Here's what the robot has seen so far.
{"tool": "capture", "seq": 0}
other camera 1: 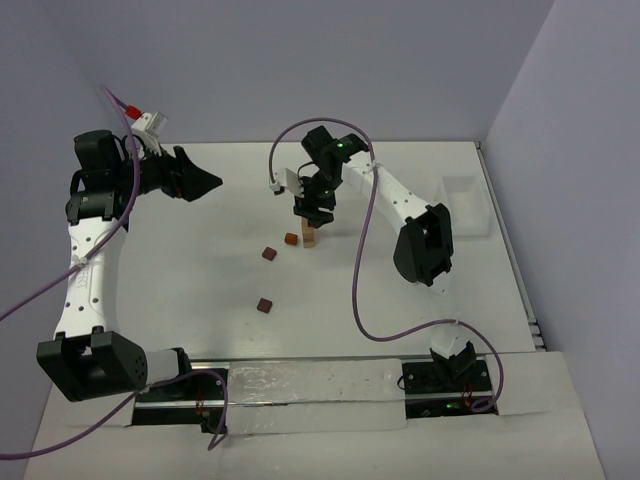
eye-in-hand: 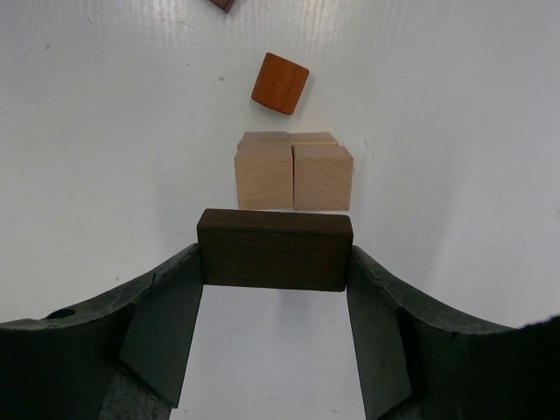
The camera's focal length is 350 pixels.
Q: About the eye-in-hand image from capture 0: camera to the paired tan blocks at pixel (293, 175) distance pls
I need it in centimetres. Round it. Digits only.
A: 18
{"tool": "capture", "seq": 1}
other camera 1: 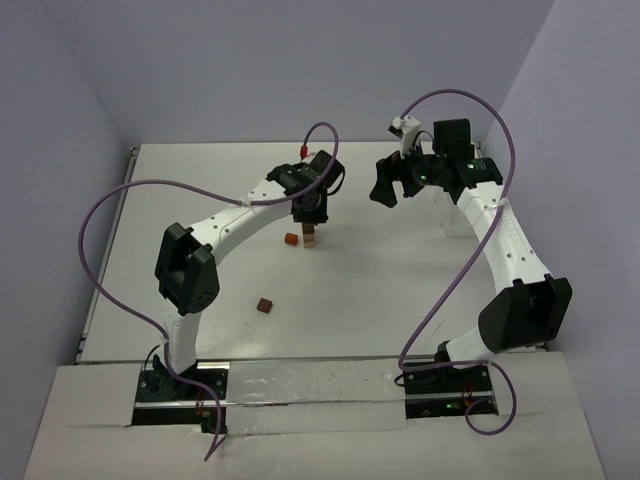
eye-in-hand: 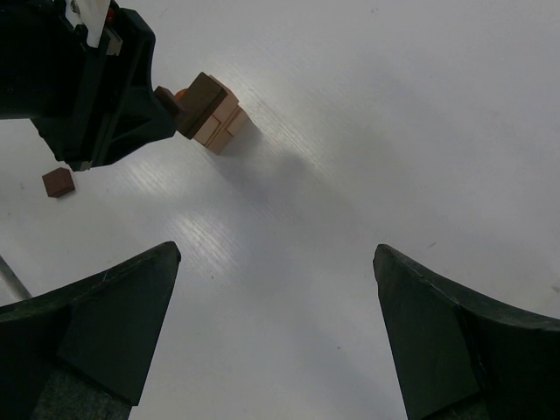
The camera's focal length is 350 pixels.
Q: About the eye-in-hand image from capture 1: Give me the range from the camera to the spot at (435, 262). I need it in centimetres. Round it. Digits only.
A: 37
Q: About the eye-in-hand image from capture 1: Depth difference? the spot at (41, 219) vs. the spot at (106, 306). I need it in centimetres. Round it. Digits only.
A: 35
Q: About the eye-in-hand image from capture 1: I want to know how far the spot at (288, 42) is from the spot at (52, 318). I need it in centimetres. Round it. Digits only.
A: 41
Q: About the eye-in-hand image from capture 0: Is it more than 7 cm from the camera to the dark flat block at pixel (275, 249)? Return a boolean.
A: True
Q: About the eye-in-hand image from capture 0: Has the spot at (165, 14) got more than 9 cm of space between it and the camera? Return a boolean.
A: True
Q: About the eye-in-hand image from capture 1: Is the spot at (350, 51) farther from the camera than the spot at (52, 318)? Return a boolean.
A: True
